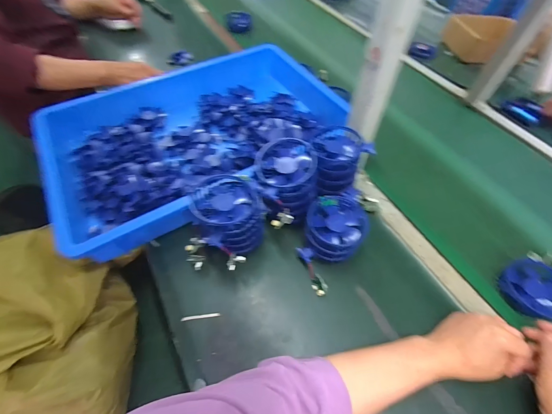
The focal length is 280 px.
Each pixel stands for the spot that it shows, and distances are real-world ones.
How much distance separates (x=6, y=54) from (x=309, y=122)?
0.73 m

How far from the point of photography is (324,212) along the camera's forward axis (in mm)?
448

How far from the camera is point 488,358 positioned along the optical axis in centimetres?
33.6

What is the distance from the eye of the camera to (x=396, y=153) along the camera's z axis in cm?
62.9

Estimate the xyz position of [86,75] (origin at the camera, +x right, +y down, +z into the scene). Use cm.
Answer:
(-46.1, -32.0, 67.6)

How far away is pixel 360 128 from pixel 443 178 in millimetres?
240

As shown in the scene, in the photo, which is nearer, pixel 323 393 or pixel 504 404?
pixel 323 393

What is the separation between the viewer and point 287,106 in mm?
665

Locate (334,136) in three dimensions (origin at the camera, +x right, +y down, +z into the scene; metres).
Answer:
(0.104, -0.124, 0.490)

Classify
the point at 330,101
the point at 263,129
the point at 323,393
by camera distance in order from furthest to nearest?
the point at 330,101
the point at 263,129
the point at 323,393

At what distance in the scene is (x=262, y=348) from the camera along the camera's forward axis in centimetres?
39.5

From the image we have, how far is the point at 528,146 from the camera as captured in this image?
62.1 cm

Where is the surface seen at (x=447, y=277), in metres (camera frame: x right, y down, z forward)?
(0.278, 0.114, 0.451)

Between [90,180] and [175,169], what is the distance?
158 mm

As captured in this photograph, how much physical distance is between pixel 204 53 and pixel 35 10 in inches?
16.72

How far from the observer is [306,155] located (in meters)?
0.44

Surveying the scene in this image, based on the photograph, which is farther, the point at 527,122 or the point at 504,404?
the point at 527,122

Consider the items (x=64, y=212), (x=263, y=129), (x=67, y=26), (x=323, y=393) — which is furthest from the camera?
(x=67, y=26)

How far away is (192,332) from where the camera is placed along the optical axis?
400mm

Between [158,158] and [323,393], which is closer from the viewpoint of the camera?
[323,393]

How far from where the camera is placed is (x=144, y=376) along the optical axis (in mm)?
924

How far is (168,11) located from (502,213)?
3.706 feet

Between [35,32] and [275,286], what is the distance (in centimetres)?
87.9
